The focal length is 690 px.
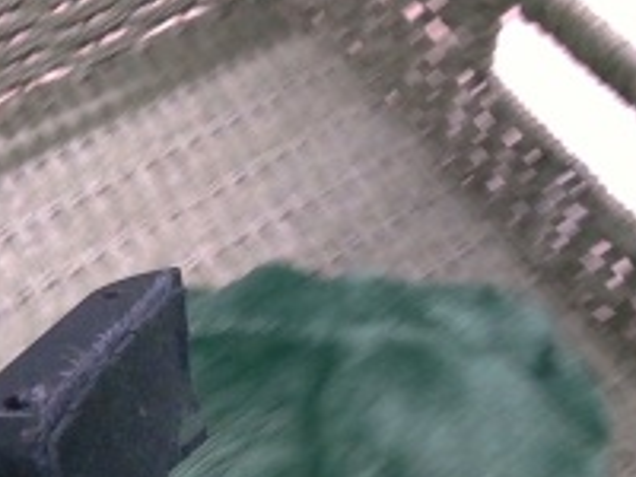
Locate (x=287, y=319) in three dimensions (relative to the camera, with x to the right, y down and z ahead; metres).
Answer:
(-0.007, 0.021, 0.181)

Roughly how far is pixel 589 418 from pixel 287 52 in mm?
205

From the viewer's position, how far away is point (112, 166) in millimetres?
291

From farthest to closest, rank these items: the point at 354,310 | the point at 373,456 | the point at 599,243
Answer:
the point at 599,243 → the point at 354,310 → the point at 373,456

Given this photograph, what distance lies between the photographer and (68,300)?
26.3 cm

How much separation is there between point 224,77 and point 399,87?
3.18 inches

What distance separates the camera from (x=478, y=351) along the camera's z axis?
0.578ft

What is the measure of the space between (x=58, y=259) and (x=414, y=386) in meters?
0.165

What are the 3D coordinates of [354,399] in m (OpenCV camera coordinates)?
(0.009, 0.037, 0.156)

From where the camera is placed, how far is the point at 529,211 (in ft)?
0.761

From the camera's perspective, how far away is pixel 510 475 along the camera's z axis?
6.18 inches

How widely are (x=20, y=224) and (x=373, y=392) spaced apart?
0.182 m

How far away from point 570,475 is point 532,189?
0.096 meters

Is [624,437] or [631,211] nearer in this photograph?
[631,211]

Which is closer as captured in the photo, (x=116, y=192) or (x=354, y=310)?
(x=354, y=310)

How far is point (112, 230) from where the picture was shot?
0.276 metres

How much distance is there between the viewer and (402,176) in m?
0.274

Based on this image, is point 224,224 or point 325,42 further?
point 325,42

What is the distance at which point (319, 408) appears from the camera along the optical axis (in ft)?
0.508

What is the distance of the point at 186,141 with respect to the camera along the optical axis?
0.960 ft

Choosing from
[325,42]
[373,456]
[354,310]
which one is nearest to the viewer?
[373,456]

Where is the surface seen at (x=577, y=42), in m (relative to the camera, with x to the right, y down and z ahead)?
(0.062, -0.047, 0.160)

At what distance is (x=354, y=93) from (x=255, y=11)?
6.7 cm
